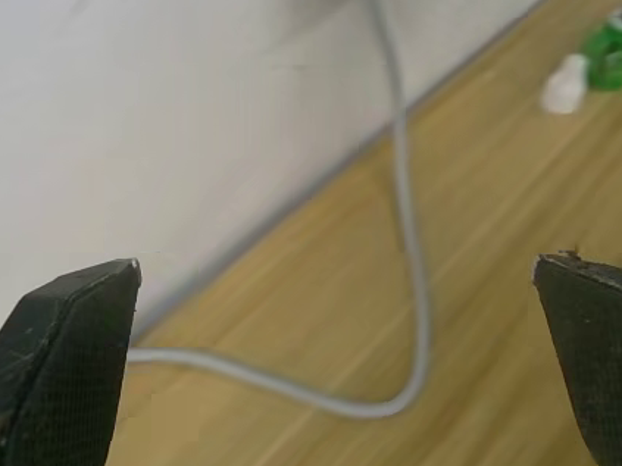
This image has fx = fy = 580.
- I'd like the distance from the camera to the spot at pixel x=325, y=447.
(1) 342 mm
(2) 640 mm
(3) 182 mm
- (1)
- Tell me the distance between the spot at pixel x=96, y=324 and the spot at pixel x=325, y=447.
(1) 501 mm
(2) 869 mm
(3) 289 mm
- (3)
- From where the camera is, is the spot at pixel x=96, y=324 the more distant one compared to the spot at pixel x=478, y=144?
(1) No
(2) Yes
- (1)
